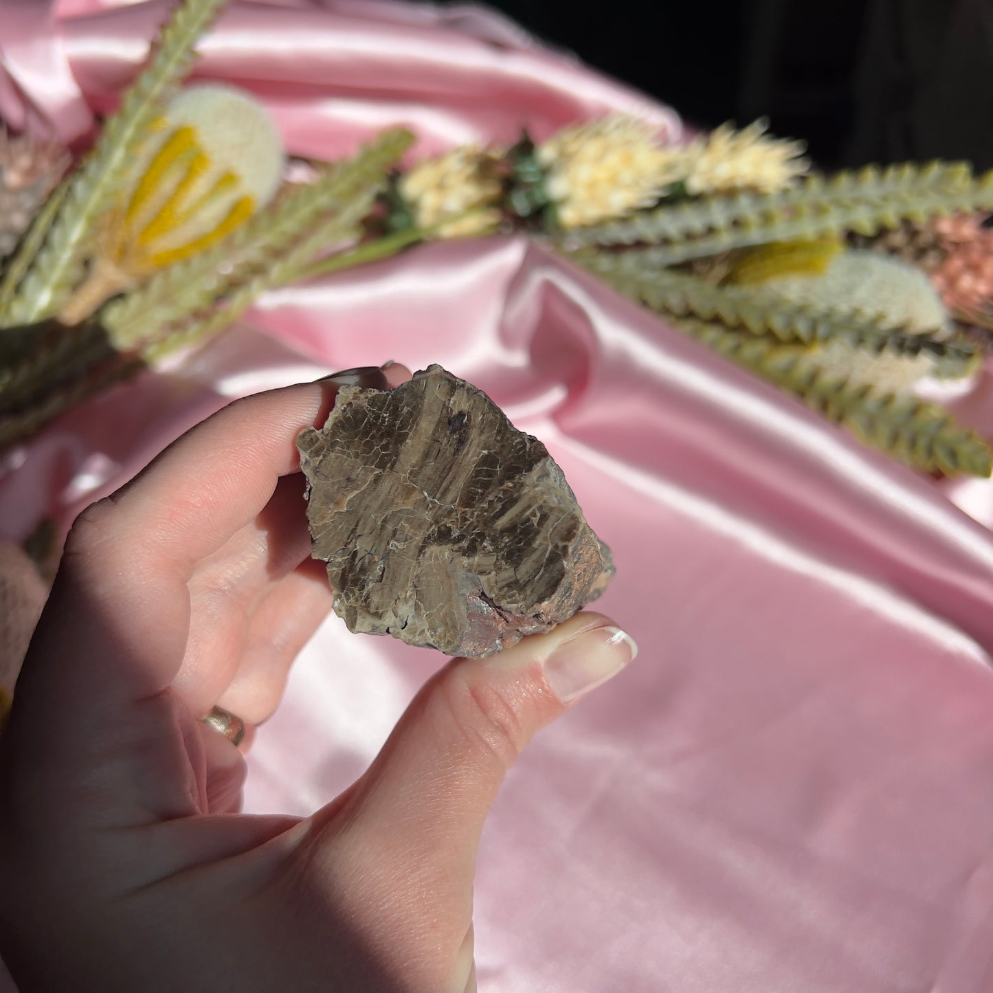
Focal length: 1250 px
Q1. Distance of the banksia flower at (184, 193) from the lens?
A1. About 42.6 cm from the camera.

